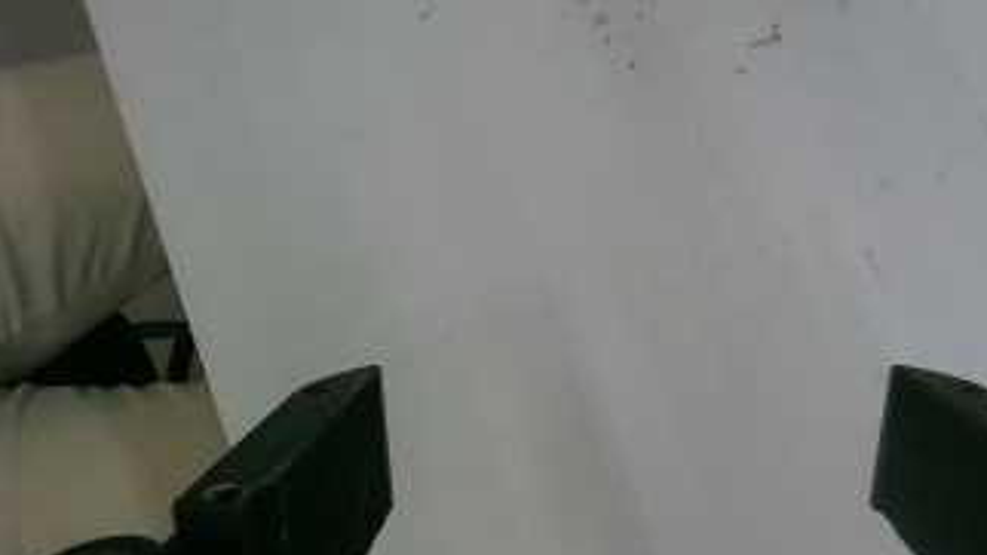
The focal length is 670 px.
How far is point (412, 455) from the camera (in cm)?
23.1
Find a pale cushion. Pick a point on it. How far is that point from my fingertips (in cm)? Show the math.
Where the fingertips would meet: pixel (624, 405), depth ≈ 11.2 cm
Pale cushion: pixel (44, 249), depth ≈ 41.1 cm
Ahead = object depth - fingertip depth = 41.1 - 11.2 = 29.9 cm
Right of the fingertips ≈ -33.7 cm
Down from the fingertips ≈ -7.9 cm
Total distance = sqrt(ahead^2 + right^2 + down^2) = sqrt(29.9^2 + (-33.7)^2 + (-7.9)^2) = 45.7 cm
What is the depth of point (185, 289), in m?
0.242
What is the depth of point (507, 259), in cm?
24.2
